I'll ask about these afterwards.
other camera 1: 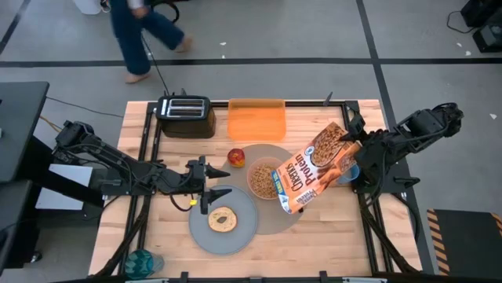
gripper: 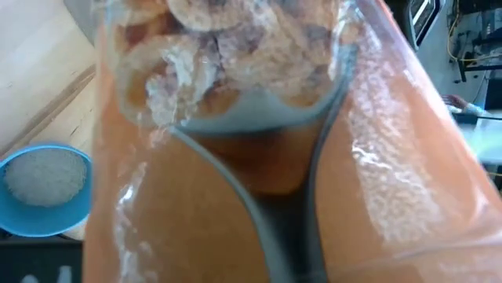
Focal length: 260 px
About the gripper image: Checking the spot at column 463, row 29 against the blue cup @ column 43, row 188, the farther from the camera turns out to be the spot at column 463, row 29.
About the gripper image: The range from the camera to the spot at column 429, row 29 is 551 mm.
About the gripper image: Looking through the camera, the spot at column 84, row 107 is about 299 mm away.
